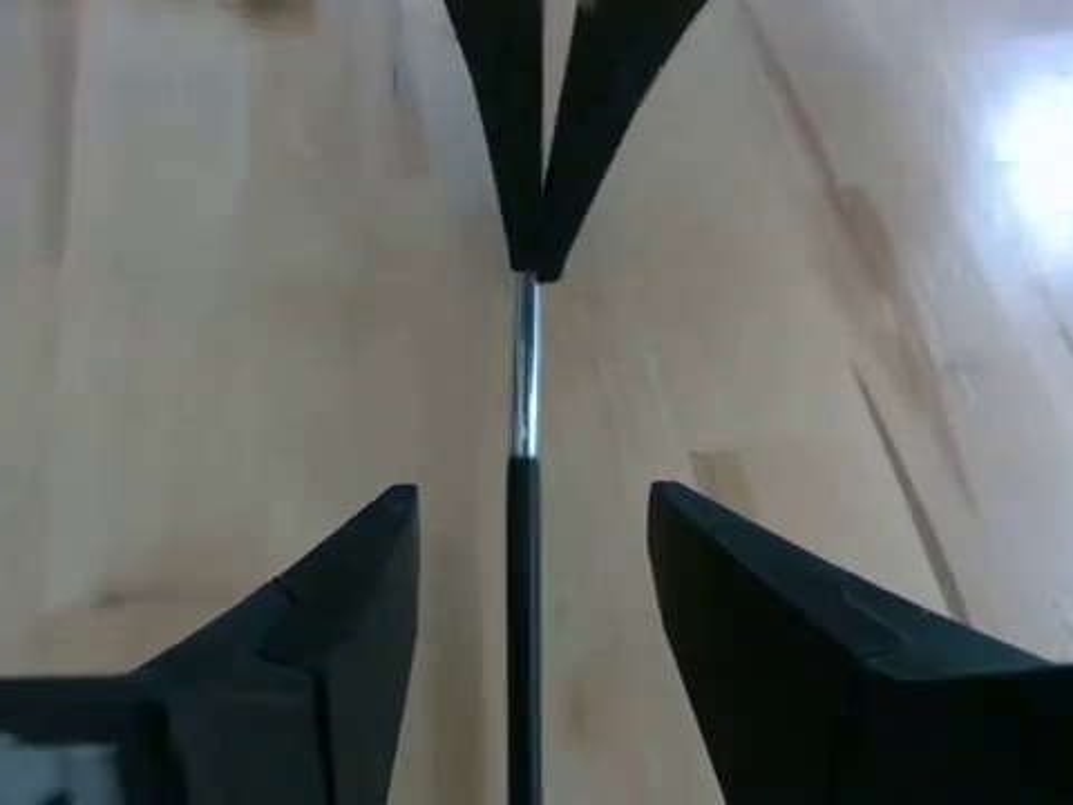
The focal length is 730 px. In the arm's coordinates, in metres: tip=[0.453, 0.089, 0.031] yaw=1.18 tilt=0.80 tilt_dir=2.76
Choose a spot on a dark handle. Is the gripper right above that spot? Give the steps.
Dark handle: pixel (524, 479)
Where the gripper would land: (533, 570)
Error right in the picture: about -0.001 m
Error up in the picture: about 0.018 m
Picture right, in the arm's axes = (cos(yaw), sin(yaw)) = (cos(1.18), sin(1.18)) = (0.381, 0.925)
Picture up, in the arm's axes = (-sin(yaw), cos(yaw)) = (-0.925, 0.381)
Move = error right * picture right + error up * picture up = -0.001 * (0.381, 0.925) + 0.018 * (-0.925, 0.381) = (-0.017, 0.006) m
New position = tip + move = (0.453, 0.089) + (-0.017, 0.006) = (0.436, 0.095) m
Length of the move = sqrt((-0.017)^2 + 0.006^2) = 0.018 m
Lined up (within 0.02 m)? 0.018 < 0.02, so yes
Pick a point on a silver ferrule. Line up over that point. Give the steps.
Silver ferrule: pixel (530, 291)
Where the gripper would land: (533, 570)
Error right in the picture: about 0.001 m
Error up in the picture: about 0.063 m
Picture right, in the arm's axes = (cos(yaw), sin(yaw)) = (cos(1.18), sin(1.18)) = (0.381, 0.925)
Picture up, in the arm's axes = (-sin(yaw), cos(yaw)) = (-0.925, 0.381)
Move = error right * picture right + error up * picture up = 0.001 * (0.381, 0.925) + 0.063 * (-0.925, 0.381) = (-0.058, 0.025) m
New position = tip + move = (0.453, 0.089) + (-0.058, 0.025) = (0.395, 0.114) m
Length of the move = sqrt((-0.058)^2 + 0.025^2) = 0.063 m
Lined up already (within 0.02 m)? 0.063 >= 0.02, so no
